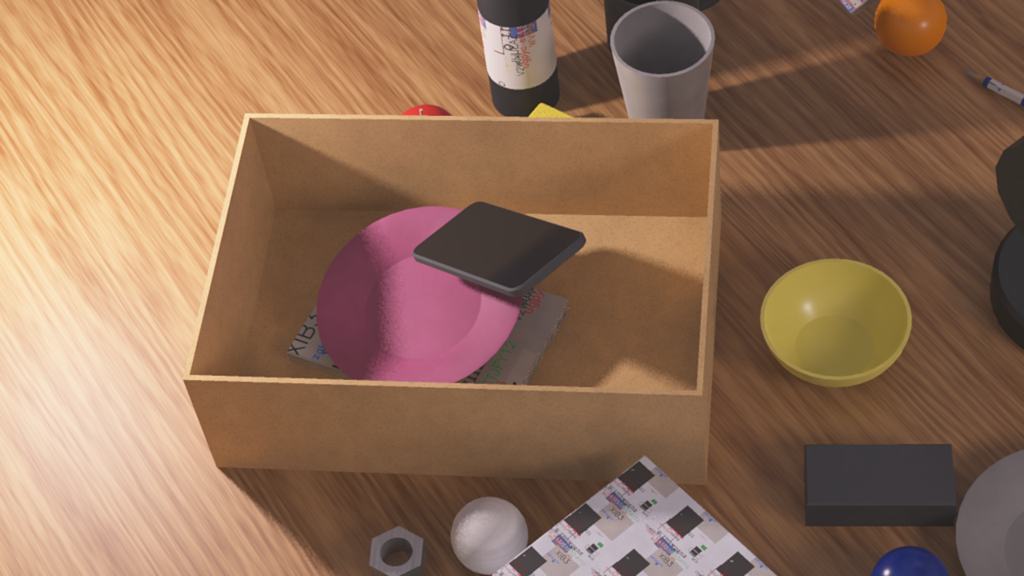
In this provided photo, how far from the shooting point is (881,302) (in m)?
1.665

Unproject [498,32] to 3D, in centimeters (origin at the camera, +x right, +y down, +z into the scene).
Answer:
(-1.1, -21.1, 176.1)

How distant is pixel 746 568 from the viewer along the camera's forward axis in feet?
4.896

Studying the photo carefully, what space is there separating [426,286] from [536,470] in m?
0.189

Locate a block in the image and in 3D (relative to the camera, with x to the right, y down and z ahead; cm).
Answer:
(879, 485), at (26.8, 14.4, 155.4)

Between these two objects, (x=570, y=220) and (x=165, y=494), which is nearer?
(x=165, y=494)

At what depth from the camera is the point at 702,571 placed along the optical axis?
1494mm

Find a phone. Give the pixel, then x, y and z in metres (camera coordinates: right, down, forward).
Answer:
[499, 248], at (-0.009, -0.030, 1.629)

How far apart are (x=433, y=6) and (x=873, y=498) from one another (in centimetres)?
65.7

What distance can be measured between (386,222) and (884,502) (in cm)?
46.5

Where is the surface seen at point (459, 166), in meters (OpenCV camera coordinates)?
(-0.043, -0.099, 1.736)

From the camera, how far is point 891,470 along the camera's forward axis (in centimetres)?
156.0

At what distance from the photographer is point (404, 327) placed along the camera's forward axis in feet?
5.552

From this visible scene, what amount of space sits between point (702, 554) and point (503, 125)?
0.394m

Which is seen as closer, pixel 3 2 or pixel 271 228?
pixel 271 228

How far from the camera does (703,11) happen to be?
1.902 metres

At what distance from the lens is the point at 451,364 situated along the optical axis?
5.438 feet

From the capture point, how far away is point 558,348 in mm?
1691
